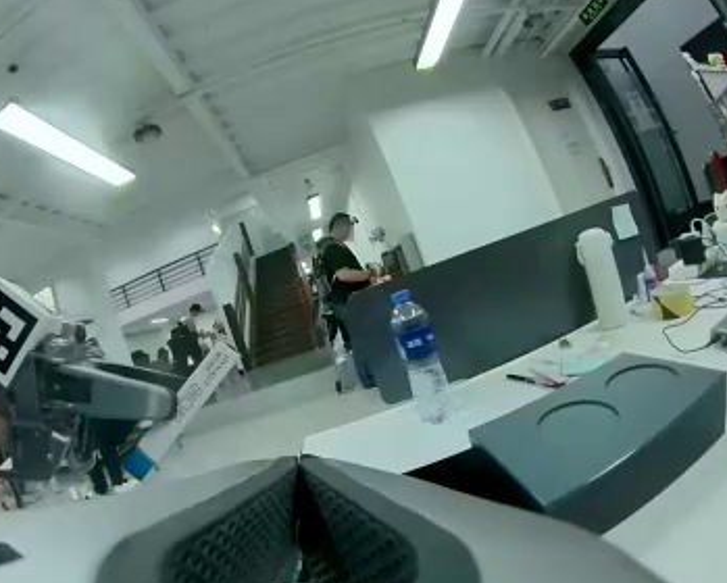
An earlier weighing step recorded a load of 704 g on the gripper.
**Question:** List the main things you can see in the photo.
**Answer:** water bottle, dark box, white flask, desk, partition, staircase, people, ceiling lights

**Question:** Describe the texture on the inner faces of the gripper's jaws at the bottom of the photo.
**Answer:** black, bumpy grid

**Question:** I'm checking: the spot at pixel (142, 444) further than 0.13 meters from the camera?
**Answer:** Yes.

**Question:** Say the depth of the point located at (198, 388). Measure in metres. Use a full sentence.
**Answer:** In camera coordinates, the point located at (198, 388) has a depth of 0.21 meters.

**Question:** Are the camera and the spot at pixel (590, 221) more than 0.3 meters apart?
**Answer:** Yes.

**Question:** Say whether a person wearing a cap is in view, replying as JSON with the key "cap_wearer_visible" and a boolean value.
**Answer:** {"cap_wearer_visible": true}

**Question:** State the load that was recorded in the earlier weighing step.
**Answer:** The recorded load was 704 g.

